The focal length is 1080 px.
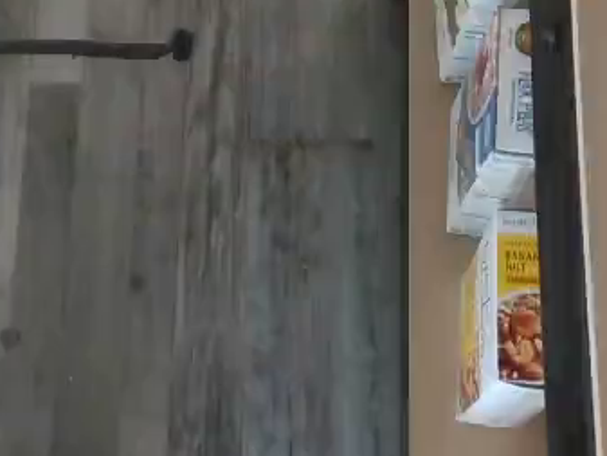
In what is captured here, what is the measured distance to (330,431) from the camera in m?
1.037

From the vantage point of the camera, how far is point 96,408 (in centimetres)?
104.9

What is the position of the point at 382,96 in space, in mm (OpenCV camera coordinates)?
(83, -137, 1139)

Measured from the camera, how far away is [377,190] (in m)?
1.107

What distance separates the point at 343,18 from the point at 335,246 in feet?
0.831

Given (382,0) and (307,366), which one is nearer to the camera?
(307,366)

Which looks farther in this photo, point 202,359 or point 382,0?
point 382,0

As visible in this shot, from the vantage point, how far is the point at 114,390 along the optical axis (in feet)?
3.454

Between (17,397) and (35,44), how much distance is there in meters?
0.378

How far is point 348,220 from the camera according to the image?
109.7 centimetres

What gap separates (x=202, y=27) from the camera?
1.164 meters

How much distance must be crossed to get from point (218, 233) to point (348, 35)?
25.8 cm

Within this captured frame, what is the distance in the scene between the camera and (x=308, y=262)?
108.4 cm

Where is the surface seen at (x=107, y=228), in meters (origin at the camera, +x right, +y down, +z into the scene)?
(-0.200, 0.000, 1.099)

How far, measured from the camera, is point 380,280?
1.078 metres

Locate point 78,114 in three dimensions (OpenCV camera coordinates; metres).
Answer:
(-0.237, -0.119, 1.135)

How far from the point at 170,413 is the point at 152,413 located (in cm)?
1.8

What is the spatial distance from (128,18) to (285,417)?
45.8 cm

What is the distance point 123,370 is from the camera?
1.058m

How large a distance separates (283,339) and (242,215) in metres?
0.135
